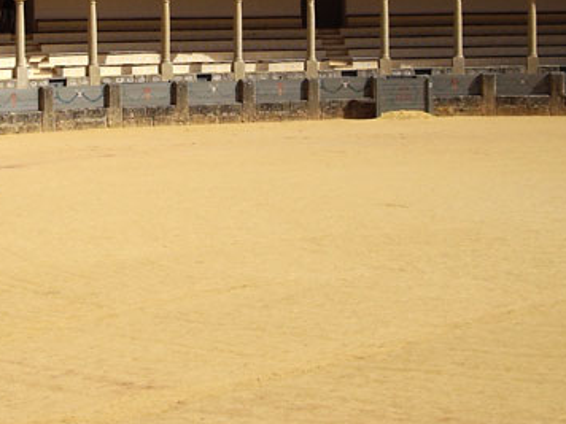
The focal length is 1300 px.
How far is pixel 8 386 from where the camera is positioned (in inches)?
473

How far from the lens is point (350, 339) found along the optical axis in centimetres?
1382

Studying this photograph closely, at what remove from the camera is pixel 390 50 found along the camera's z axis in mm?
46184

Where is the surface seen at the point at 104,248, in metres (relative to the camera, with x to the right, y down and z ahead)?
(-2.60, 0.53, 18.86)

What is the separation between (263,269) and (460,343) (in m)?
4.35

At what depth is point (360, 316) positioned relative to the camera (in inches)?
583

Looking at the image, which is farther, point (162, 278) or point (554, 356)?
point (162, 278)

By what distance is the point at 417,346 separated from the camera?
13.5 m

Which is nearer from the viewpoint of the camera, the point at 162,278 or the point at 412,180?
the point at 162,278

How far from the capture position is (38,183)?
25906mm

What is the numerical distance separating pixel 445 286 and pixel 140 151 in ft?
55.4

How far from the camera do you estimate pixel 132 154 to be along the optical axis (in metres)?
31.4

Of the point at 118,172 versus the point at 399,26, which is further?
the point at 399,26

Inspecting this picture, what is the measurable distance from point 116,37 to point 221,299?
30551 millimetres

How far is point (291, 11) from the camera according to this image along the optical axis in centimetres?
4783

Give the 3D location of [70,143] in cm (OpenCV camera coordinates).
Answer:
(-562, -180, 3416)

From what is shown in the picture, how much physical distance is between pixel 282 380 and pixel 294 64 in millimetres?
33514

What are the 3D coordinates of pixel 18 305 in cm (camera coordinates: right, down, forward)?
(-310, 110, 1520)

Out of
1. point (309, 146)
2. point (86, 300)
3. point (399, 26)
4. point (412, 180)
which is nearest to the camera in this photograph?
point (86, 300)

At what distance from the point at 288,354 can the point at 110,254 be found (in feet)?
19.0

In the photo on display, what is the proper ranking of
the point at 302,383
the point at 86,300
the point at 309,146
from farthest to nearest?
1. the point at 309,146
2. the point at 86,300
3. the point at 302,383

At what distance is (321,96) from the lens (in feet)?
136

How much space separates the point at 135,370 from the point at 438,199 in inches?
472
